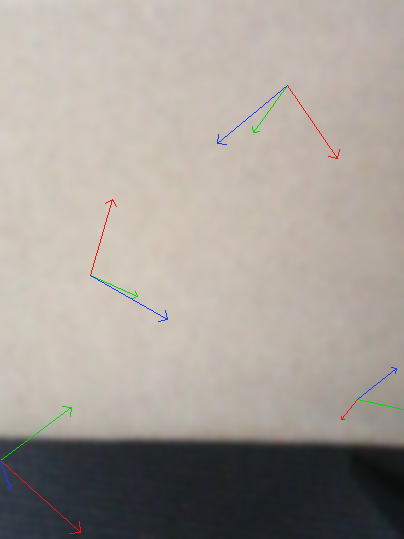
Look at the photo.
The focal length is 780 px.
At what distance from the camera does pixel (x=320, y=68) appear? I'd say 73 millimetres.
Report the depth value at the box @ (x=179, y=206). It's about 78 millimetres away.
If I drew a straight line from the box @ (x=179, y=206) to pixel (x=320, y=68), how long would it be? Roughly 19 millimetres in a straight line.
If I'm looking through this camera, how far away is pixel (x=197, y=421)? 81 millimetres from the camera.
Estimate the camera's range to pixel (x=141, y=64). It's 76 millimetres away.
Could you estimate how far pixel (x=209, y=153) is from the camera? Pixel (x=209, y=153) sits about 76 millimetres away.
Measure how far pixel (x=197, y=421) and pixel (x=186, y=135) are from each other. It comes to 29 millimetres.
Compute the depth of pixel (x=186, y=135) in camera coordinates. Somewhere near 76 millimetres.
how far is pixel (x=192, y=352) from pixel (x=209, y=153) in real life roughly 20 millimetres
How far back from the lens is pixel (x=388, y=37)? Around 72 millimetres.
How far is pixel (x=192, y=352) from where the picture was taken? I'd say 79 millimetres.
